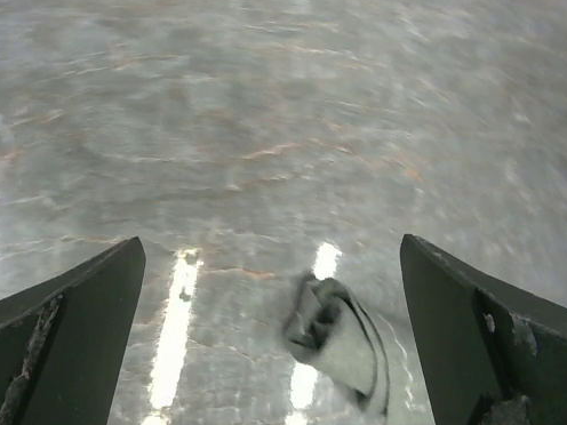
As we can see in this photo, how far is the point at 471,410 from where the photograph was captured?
0.099 m

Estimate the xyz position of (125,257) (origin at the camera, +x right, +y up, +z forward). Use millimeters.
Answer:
(-46, -13, 130)

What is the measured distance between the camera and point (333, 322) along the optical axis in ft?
1.142

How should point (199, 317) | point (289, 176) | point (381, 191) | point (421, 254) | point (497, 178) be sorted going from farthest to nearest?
point (497, 178) → point (381, 191) → point (289, 176) → point (199, 317) → point (421, 254)

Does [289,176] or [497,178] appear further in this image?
[497,178]

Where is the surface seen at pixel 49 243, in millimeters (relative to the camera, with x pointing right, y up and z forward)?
(-144, -19, 274)

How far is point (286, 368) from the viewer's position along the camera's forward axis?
1.197 ft

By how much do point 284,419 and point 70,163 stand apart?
0.834ft

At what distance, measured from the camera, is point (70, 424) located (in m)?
0.098

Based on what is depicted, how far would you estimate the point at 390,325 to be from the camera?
365 mm

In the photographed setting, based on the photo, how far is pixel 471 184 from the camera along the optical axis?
46.7 centimetres

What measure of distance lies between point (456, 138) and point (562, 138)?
19.6 centimetres

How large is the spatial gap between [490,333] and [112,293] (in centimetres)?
9.2

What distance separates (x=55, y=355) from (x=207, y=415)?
0.270 meters

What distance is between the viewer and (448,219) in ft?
1.483

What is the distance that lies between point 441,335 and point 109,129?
0.806 ft

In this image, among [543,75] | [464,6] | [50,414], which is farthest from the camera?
[543,75]

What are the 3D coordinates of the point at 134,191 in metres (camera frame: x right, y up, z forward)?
(-0.100, 0.014, 0.297)

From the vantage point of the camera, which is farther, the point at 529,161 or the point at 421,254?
the point at 529,161

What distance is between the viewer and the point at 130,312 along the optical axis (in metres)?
0.137

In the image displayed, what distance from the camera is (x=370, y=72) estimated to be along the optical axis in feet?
1.290

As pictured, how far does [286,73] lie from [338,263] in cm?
16.3

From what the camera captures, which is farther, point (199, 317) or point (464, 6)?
point (464, 6)
